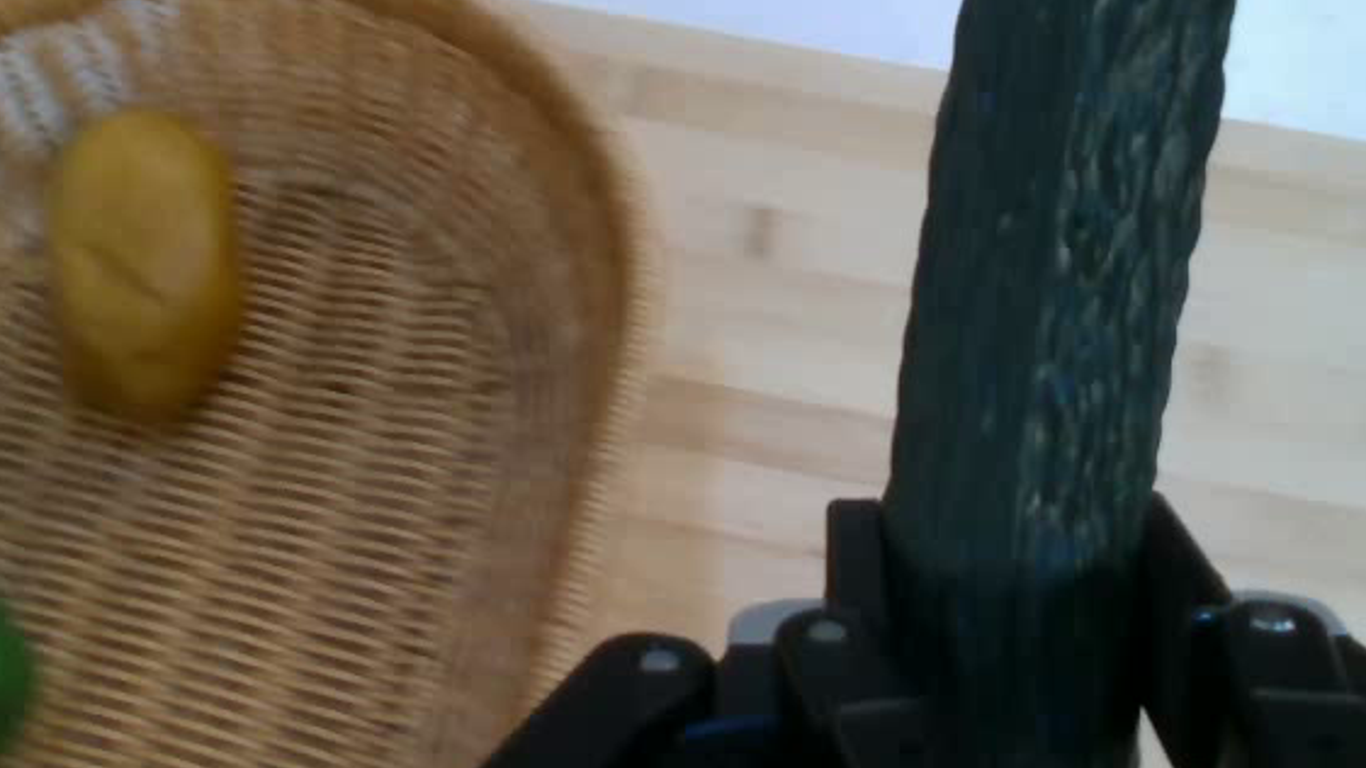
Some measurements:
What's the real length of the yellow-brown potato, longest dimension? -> Approximately 3.5 inches
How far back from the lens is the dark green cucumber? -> Approximately 6.0 inches
